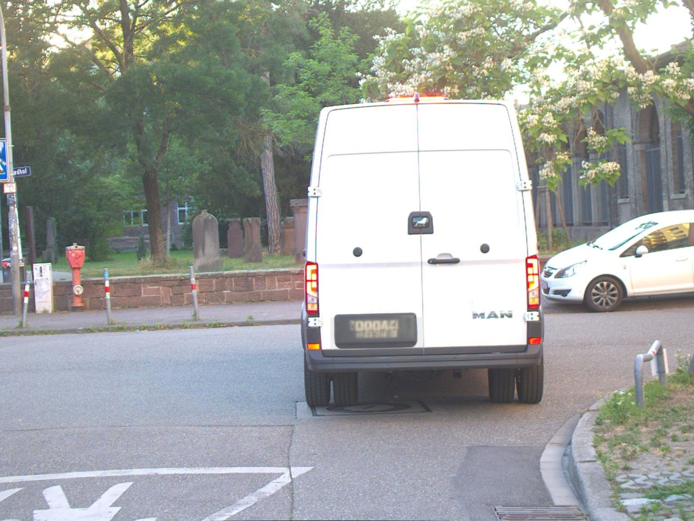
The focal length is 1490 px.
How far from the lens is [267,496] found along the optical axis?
9.11 m

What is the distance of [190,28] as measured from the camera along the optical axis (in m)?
53.1

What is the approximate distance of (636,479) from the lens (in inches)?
355

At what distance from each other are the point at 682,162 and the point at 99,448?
120 ft

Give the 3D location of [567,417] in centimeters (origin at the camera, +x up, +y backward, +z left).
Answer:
(-131, -1248, -185)

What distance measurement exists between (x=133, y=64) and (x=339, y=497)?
40251 millimetres

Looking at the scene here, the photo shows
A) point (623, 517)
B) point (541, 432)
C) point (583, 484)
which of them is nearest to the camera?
point (623, 517)

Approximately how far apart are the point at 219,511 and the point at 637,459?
2.71m

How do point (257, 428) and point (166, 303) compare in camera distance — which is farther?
point (166, 303)

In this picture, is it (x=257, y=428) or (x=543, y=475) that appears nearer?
(x=543, y=475)

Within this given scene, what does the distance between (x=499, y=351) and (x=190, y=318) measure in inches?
609

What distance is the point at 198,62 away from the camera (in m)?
49.1

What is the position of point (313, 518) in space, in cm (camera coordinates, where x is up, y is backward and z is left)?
(-145, -844, 19)

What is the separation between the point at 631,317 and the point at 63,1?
25412 mm

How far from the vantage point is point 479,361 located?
11677 millimetres

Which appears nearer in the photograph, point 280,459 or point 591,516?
point 591,516

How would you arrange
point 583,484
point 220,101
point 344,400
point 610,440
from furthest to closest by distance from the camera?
point 220,101 → point 344,400 → point 610,440 → point 583,484

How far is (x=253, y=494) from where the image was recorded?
30.1 feet

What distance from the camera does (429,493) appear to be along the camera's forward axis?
9.19 m

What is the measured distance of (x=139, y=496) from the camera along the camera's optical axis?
29.6 feet

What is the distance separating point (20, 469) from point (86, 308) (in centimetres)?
1825

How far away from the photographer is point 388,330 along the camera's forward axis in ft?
38.7

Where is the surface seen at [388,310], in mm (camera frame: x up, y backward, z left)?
(-390, -11782, -326)
